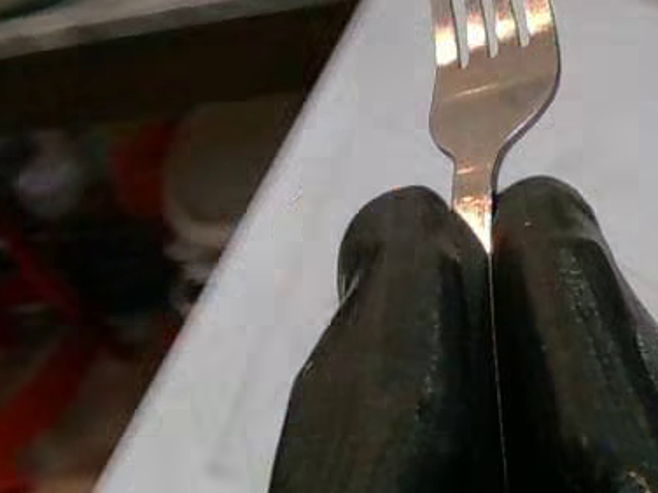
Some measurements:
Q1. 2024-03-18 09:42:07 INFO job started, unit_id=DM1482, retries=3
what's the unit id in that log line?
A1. it's DM1482

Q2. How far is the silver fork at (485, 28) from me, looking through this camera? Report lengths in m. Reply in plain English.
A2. Close to 0.121 meters.

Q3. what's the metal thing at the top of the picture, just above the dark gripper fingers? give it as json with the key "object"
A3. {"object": "fork"}

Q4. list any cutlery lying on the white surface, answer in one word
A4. fork

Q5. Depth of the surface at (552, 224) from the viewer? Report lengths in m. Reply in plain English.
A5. About 0.077 meters.

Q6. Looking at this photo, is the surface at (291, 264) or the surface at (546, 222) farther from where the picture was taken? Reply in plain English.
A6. Probably the surface at (291, 264).

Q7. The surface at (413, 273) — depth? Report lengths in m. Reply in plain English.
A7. Maybe 0.071 meters.

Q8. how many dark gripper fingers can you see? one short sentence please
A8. there are two dark gripper fingers.

